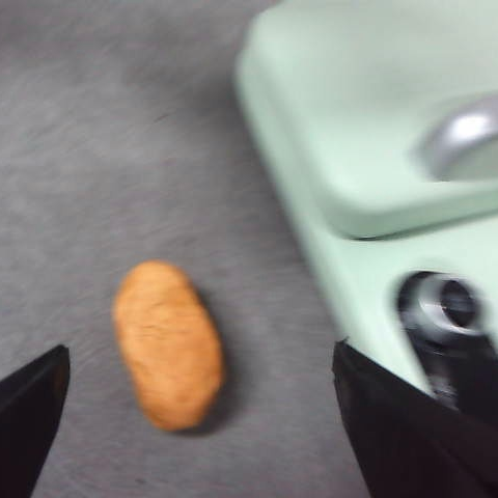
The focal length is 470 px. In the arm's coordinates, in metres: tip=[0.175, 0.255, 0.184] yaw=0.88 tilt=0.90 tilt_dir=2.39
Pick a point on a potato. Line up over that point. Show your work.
Potato: at (168, 343)
Where the gripper would land: (177, 443)
Offset right in the picture ≈ -0.009 m
Offset up in the picture ≈ 0.042 m
Picture right, in the arm's axes = (cos(yaw), sin(yaw)) = (cos(0.88), sin(0.88)) = (0.637, 0.771)
Picture up, in the arm's axes = (-sin(yaw), cos(yaw)) = (-0.771, 0.637)
Move = offset right × picture right + offset up × picture up = -0.009 × (0.637, 0.771) + 0.042 × (-0.771, 0.637) = (-0.038, 0.020) m
New position = tip + move = (0.175, 0.255) + (-0.038, 0.020) = (0.137, 0.275) m
Distance to move = √((-0.038)² + 0.020²) = 0.043 m
Lined up before the move (within 0.02 m)? 0.043 ≥ 0.02, so no
